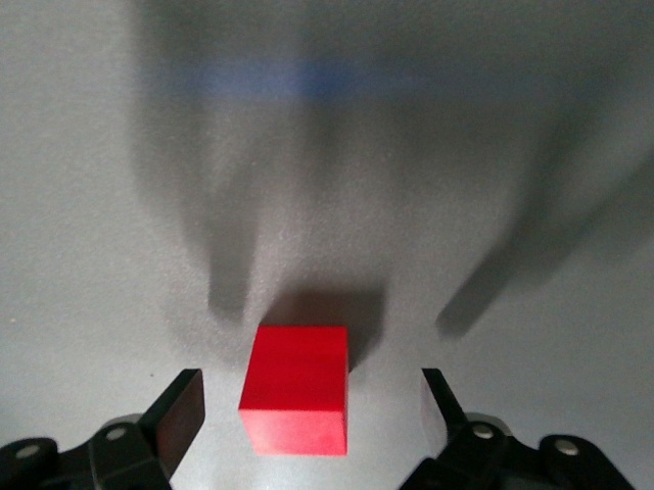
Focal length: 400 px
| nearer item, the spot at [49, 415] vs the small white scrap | No small white scrap visible. |
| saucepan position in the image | Not in this picture. |
